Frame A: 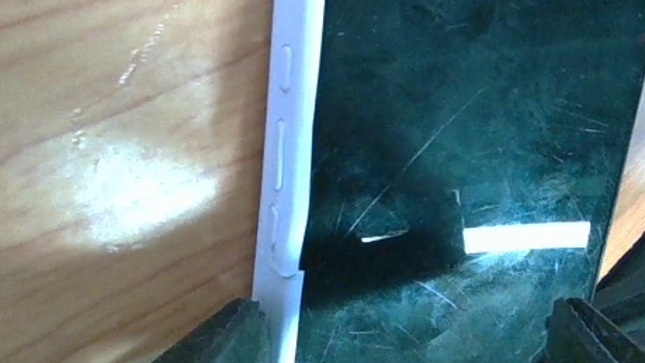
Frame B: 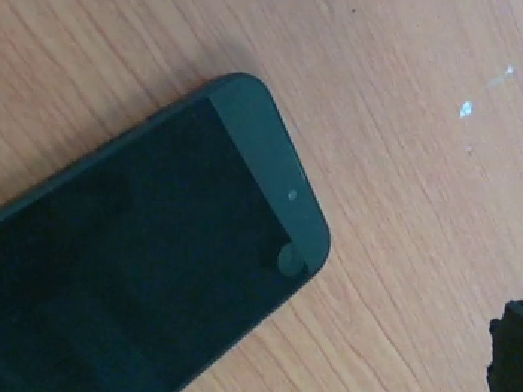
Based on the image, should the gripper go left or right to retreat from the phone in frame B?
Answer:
right
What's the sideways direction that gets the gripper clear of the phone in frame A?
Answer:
left
